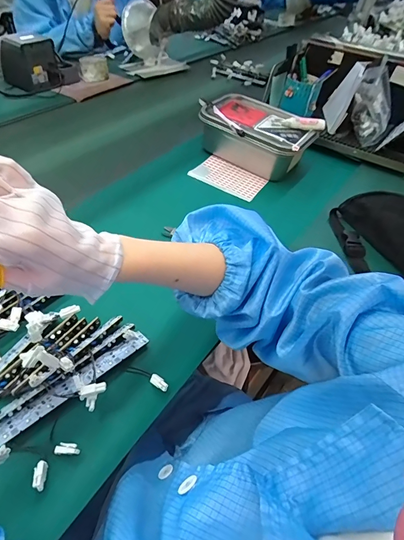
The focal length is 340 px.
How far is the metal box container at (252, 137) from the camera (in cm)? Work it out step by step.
Edge pixels: (198, 102), (304, 150)
Actual size ~ 26.0 cm
Size in the image = sqrt((304 - 198)**2 + (150 - 102)**2) = 116 px
Depth = focal length * actual size / size in the image = 340 * 26.0 / 116 = 76.2 cm
